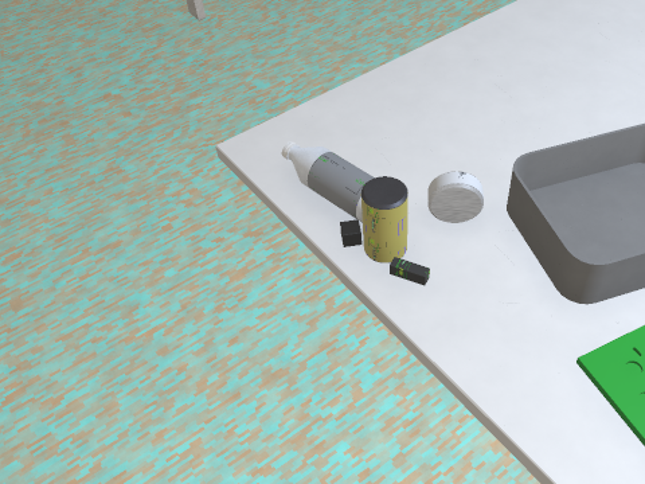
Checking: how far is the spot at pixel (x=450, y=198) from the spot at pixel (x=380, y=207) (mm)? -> roughly 144 millimetres
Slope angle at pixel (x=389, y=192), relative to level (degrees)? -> roughly 0 degrees
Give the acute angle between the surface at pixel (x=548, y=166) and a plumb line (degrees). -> roughly 0 degrees
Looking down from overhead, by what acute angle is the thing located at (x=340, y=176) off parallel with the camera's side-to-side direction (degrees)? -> roughly 45 degrees
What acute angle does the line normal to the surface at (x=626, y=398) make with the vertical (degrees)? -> roughly 0 degrees
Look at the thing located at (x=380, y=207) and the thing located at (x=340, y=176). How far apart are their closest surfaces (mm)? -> roughly 12 millimetres
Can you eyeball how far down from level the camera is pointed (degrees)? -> roughly 48 degrees
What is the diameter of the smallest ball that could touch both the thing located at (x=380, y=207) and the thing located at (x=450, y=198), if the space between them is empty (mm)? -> roughly 51 millimetres
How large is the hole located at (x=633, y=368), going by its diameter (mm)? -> roughly 22 millimetres
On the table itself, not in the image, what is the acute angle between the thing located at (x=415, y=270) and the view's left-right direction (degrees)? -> roughly 27 degrees
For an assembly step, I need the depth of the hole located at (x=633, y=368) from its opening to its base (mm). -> roughly 5 millimetres
